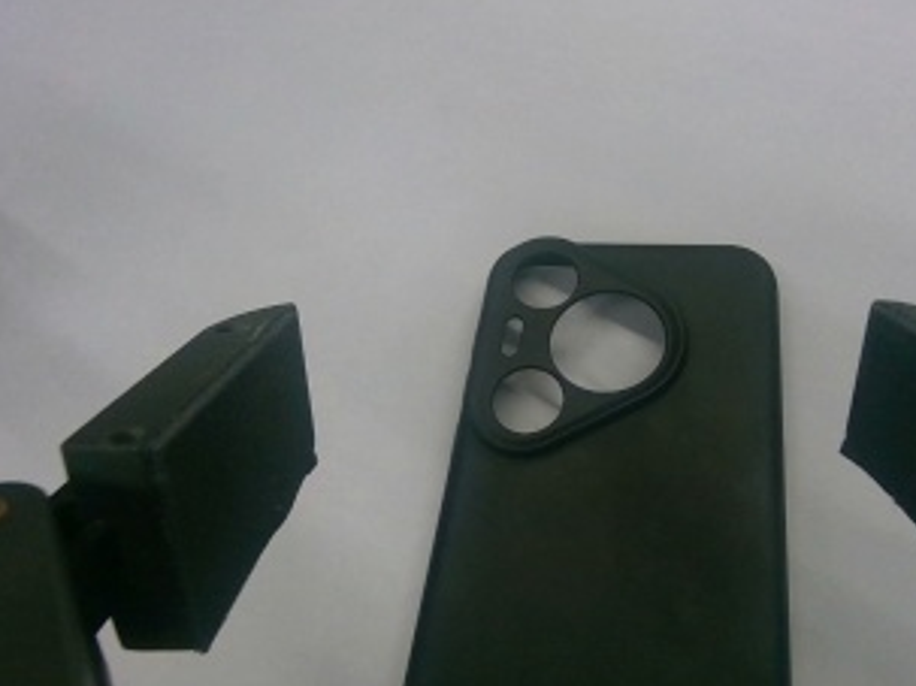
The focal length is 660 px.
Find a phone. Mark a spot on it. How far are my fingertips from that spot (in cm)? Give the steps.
Where the fingertips would meet: pixel (586, 388), depth ≈ 11.2 cm
Phone: pixel (603, 605), depth ≈ 13.6 cm
Ahead = object depth - fingertip depth = 13.6 - 11.2 = 2.4 cm
Right of the fingertips ≈ 0.5 cm
Down from the fingertips ≈ 4.6 cm
Straight-line distance = √(ahead² + right² + down²) = √(2.4² + 0.5² + 4.6²) = 5.2 cm
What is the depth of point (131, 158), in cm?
25.3
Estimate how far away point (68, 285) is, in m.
0.224
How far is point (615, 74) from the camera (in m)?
0.232
